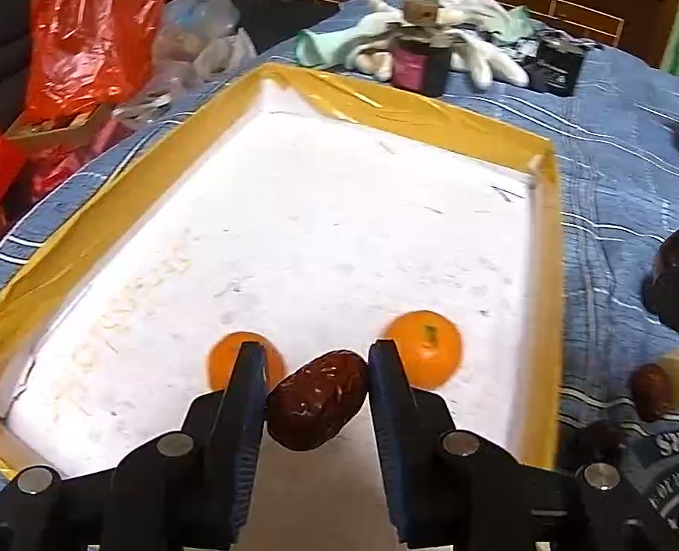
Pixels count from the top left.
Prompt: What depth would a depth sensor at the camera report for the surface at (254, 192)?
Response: 29.2 cm.

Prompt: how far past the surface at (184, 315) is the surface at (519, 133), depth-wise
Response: 8.3 cm.

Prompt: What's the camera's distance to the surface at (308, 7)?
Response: 116.5 cm.

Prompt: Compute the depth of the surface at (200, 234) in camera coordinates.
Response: 26.3 cm.

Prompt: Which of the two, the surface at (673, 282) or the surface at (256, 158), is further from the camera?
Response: The surface at (256, 158).

